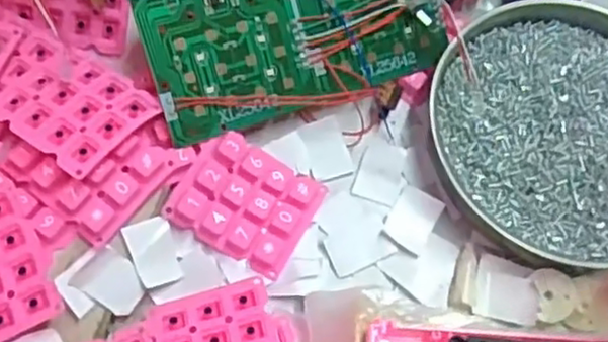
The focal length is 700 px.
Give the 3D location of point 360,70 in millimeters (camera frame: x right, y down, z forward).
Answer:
(27, -48, 334)

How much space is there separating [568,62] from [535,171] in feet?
0.20

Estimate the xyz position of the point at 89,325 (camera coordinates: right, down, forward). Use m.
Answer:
(-0.088, 0.063, 0.288)

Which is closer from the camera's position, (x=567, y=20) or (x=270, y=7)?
(x=270, y=7)

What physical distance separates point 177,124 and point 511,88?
165mm

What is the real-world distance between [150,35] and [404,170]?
5.15 inches

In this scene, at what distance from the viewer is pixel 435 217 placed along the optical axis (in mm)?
323

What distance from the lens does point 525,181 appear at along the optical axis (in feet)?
1.09

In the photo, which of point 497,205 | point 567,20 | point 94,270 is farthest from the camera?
point 567,20

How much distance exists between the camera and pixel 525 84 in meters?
0.35

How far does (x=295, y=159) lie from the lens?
0.33 m

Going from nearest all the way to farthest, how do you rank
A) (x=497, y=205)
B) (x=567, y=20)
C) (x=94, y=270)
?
(x=94, y=270) < (x=497, y=205) < (x=567, y=20)

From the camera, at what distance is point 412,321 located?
11.02 inches

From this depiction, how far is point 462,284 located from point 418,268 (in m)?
0.02

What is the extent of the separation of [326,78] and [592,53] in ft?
0.46

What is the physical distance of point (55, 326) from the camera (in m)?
0.29

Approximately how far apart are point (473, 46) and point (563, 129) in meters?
0.06

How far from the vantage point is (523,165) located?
33.5cm

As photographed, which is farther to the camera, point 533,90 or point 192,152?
point 533,90

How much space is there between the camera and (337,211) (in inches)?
12.74

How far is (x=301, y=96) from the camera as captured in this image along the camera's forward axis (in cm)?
32.6

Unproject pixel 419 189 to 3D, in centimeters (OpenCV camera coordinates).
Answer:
(5.5, 0.9, 33.3)

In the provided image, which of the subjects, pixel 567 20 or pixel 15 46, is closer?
pixel 15 46
